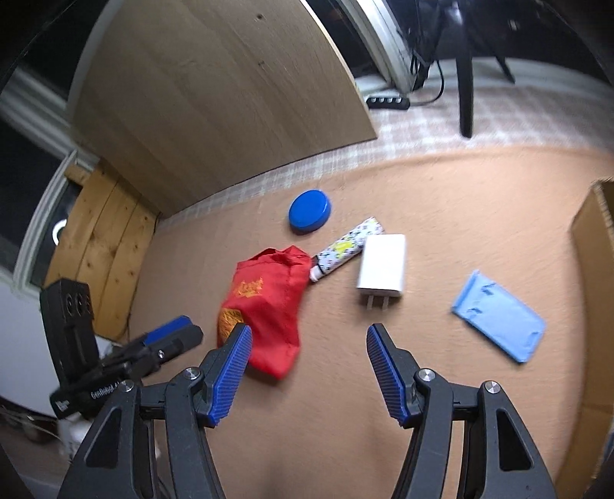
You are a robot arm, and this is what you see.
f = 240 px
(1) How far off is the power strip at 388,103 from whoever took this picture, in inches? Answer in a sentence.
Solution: The range from the camera to the power strip at 388,103 is 10.3 in.
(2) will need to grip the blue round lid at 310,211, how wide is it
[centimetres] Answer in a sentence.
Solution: Side to side, the width of the blue round lid at 310,211 is about 5.1 cm.
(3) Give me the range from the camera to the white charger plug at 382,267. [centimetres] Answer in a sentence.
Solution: The white charger plug at 382,267 sits 17.5 cm from the camera.
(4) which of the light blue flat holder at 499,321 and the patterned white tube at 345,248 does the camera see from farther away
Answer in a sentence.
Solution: Measured from the camera, the farther of the light blue flat holder at 499,321 and the patterned white tube at 345,248 is the patterned white tube.
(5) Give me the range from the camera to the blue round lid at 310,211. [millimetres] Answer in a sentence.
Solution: The distance between the lens and the blue round lid at 310,211 is 252 mm.
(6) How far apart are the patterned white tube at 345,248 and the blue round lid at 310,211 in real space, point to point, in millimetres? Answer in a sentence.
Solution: The blue round lid at 310,211 lies at a distance from the patterned white tube at 345,248 of about 66 mm.
